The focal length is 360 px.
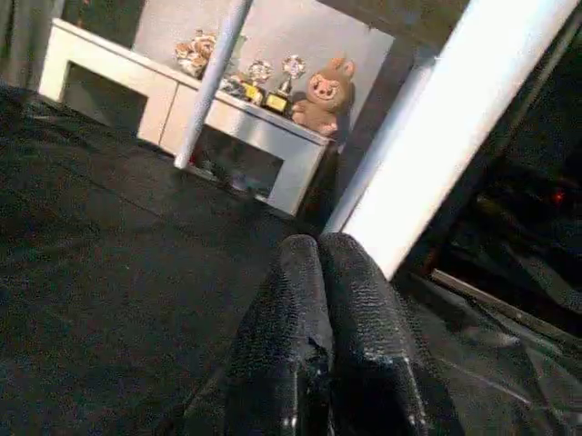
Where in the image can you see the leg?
(455, 136)

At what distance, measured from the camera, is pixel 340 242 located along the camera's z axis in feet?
0.408

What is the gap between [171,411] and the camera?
0.860ft

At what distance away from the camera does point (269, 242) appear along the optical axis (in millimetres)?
621
